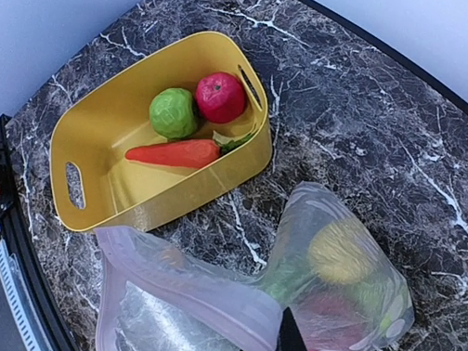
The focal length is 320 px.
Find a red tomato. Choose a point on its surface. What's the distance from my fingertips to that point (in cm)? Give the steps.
Where the fingertips would meet: pixel (273, 318), depth ≈ 9.4 cm
Red tomato: pixel (220, 94), depth ≈ 43.5 cm
Forward = object depth - fingertip depth = 43.5 - 9.4 = 34.1 cm
Right of the fingertips ≈ -7.3 cm
Down from the fingertips ≈ -14.0 cm
Straight-line distance = √(forward² + right² + down²) = √(34.1² + (-7.3)² + (-14.0)²) = 37.6 cm
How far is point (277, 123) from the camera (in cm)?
47.8
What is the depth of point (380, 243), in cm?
38.2
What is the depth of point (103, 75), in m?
0.600
